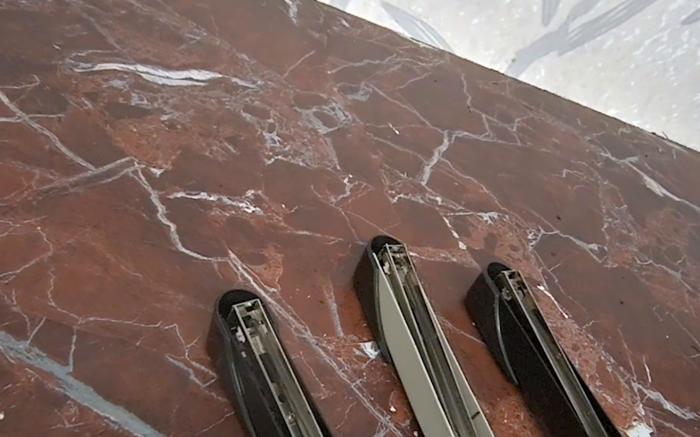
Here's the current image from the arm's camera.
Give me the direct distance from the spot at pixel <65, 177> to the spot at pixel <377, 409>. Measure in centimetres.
20 centimetres

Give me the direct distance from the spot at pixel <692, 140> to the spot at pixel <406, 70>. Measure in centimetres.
40 centimetres

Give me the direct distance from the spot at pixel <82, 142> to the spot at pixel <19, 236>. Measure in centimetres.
7 centimetres

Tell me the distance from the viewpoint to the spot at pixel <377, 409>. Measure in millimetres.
254 millimetres

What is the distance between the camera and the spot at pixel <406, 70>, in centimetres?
50 centimetres

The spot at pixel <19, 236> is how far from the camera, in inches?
9 inches

